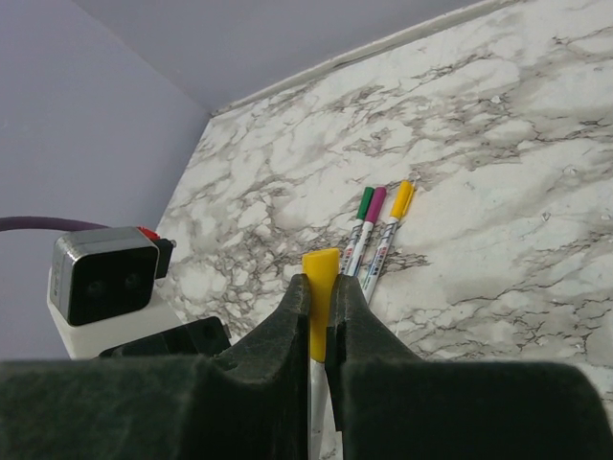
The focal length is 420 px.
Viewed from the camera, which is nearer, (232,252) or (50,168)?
(232,252)

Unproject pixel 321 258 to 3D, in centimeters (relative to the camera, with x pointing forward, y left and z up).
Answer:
(14.1, -0.5, -1.0)

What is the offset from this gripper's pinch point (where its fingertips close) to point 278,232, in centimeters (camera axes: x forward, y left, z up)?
(38.0, 4.2, 1.6)

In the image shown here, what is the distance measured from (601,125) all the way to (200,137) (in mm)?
751

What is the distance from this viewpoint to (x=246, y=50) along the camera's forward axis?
28.32 inches

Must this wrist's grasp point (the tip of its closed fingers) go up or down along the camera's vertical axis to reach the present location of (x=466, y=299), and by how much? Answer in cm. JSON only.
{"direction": "down", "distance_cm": 3.7}

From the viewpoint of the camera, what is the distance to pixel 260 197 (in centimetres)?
59.5

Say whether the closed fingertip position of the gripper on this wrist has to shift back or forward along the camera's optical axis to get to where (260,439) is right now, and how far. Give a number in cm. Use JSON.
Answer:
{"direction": "back", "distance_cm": 9.5}

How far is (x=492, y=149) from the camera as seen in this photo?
1.236 feet

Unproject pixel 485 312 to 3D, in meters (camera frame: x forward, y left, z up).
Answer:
(0.308, -0.138, -0.064)

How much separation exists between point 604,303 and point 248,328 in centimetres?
34.9

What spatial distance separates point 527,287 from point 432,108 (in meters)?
0.243

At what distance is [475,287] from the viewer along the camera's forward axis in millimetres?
323

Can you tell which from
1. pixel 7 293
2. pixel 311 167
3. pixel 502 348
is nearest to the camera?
pixel 502 348

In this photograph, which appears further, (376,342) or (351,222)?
(351,222)

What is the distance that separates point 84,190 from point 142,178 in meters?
0.101

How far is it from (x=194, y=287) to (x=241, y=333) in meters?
0.140

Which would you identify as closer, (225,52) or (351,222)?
(351,222)

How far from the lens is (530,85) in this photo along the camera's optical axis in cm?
38.4

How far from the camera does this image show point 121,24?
2.470 feet

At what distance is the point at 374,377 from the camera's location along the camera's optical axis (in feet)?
0.108

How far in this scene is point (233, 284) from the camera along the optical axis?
1.767ft

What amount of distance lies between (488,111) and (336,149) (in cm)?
19.6

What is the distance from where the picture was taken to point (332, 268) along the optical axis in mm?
141

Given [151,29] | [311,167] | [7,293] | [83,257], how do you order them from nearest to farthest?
1. [83,257]
2. [311,167]
3. [7,293]
4. [151,29]

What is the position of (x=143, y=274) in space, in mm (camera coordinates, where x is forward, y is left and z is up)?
(224, 84, -23)

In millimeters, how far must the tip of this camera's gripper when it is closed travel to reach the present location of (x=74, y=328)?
135
